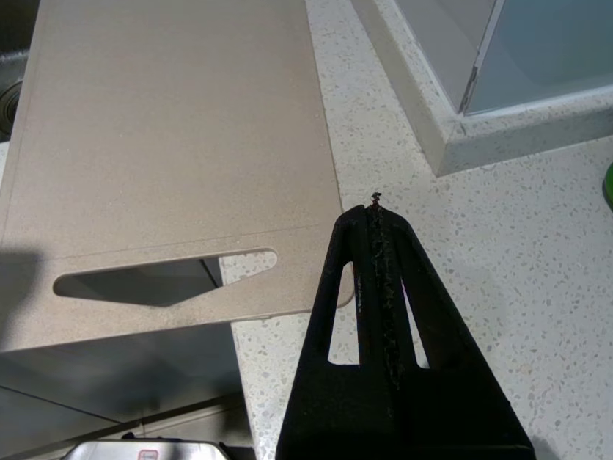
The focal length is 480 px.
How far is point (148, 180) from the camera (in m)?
0.353
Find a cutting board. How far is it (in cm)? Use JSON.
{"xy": [169, 168], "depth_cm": 35.7}
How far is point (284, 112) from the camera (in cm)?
38.0
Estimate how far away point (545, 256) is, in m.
0.323
